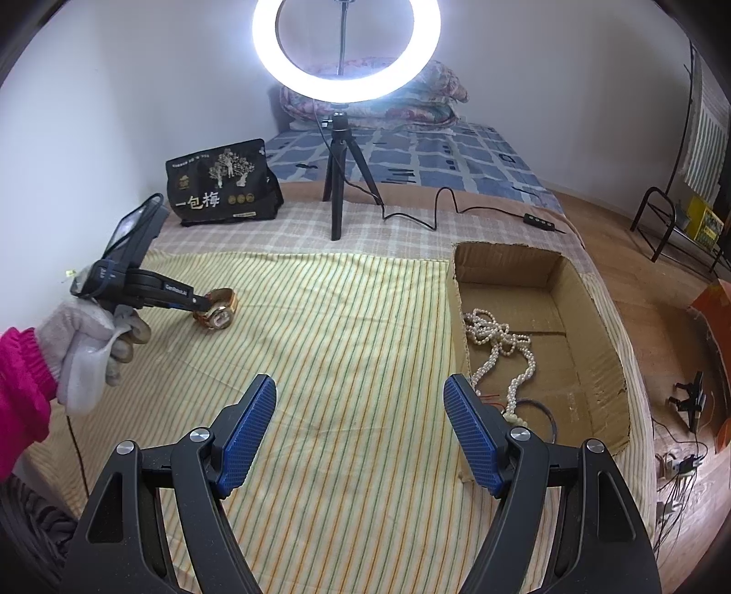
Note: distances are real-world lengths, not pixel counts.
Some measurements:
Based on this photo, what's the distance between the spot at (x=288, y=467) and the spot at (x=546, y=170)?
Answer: 73.6 inches
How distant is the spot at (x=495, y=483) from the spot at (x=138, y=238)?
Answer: 11.9 inches
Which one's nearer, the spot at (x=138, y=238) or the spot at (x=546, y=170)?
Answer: the spot at (x=138, y=238)
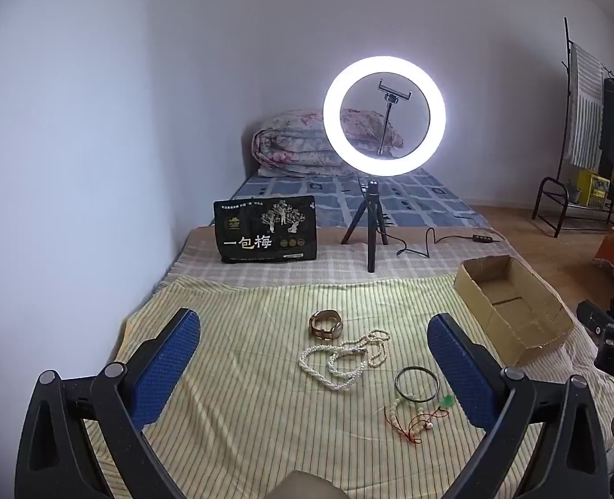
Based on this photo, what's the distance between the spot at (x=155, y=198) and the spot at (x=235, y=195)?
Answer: 23.7 inches
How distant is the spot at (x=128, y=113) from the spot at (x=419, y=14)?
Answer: 72.1 inches
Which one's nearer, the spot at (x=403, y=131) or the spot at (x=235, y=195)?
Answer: the spot at (x=235, y=195)
